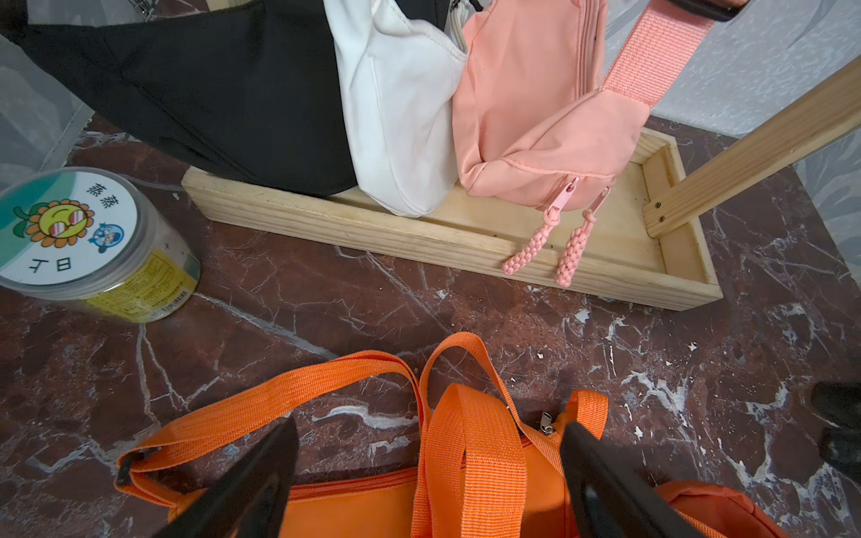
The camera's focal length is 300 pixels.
Hand cam up/down from the gripper axis for the black bag at (219, 84): up
lateral gap from the gripper to the orange woven strap at (476, 503): right by 0.027 m
the black bag at (219, 84) along-axis offset from the fingertips: 0.197 m
Fingers up or down in cam image for the orange woven strap at (476, 503): down
fingertips to the orange woven strap at (476, 503) along approach axis: 0.033 m
lateral move to align with the black bag at (219, 84): left by 0.156 m
